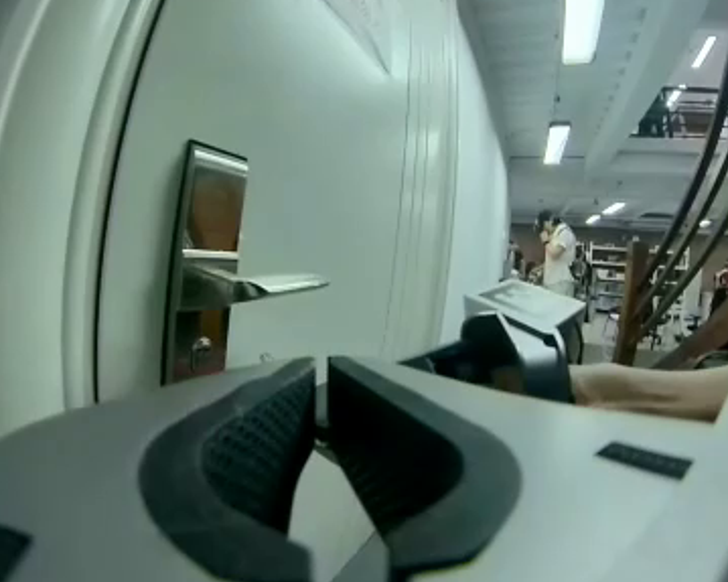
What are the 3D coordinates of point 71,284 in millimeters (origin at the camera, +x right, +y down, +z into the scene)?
(-210, 8, 168)

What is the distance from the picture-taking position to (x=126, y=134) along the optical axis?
0.17 metres

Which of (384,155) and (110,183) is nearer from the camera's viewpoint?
(110,183)

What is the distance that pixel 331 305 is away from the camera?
0.48 metres

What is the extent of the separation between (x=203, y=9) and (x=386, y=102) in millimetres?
409

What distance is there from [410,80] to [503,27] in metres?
1.64

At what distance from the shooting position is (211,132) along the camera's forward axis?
0.24 metres

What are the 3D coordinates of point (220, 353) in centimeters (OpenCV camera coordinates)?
(-14.4, 6.9, 29.8)

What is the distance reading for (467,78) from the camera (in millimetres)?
1225

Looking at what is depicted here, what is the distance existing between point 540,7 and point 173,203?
2204mm

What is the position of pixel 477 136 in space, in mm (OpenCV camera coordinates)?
(648, -809, 1506)

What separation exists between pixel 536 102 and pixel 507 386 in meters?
3.18

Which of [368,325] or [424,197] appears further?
[424,197]

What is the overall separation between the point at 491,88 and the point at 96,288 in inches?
106.17

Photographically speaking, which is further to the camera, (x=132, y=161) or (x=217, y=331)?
(x=217, y=331)

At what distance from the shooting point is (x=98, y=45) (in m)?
0.12

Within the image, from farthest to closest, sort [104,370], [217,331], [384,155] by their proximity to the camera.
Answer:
[384,155]
[217,331]
[104,370]

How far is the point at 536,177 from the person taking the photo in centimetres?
365.9

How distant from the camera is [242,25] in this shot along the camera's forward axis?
0.22 m

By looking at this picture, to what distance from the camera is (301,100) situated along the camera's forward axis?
330mm

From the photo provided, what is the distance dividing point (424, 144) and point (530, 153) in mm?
3808

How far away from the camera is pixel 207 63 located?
8.27 inches

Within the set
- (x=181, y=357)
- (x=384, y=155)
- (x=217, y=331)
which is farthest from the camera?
(x=384, y=155)
